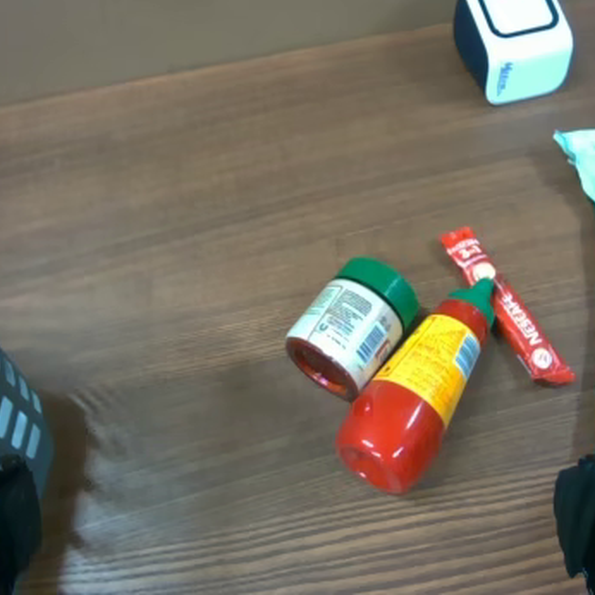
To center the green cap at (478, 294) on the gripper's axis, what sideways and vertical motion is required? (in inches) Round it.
5 in to the right, 5 in down
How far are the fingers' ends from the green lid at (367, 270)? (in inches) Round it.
12 in
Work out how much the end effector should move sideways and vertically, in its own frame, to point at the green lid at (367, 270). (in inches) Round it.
2 in to the right, 4 in down
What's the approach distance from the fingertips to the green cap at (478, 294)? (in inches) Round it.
12 in
